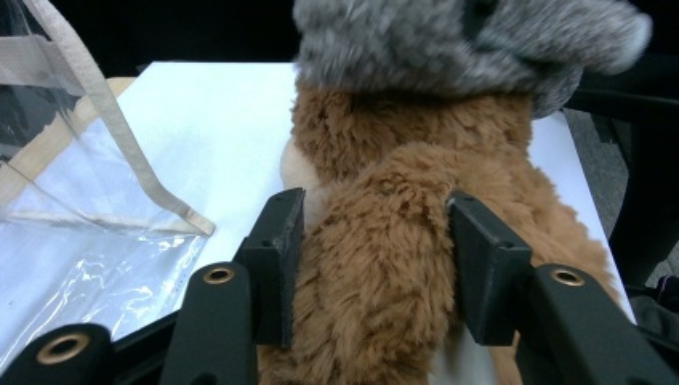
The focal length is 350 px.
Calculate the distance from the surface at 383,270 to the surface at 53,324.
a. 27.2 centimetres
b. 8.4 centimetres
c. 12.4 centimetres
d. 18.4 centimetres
a
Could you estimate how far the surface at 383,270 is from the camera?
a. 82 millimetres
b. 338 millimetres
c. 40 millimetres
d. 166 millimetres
a
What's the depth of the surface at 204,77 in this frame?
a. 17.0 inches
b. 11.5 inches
a
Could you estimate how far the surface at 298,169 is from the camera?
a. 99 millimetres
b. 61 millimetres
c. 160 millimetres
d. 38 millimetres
c
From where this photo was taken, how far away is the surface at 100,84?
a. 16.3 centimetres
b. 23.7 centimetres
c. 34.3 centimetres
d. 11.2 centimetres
a
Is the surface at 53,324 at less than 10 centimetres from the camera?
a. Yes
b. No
b
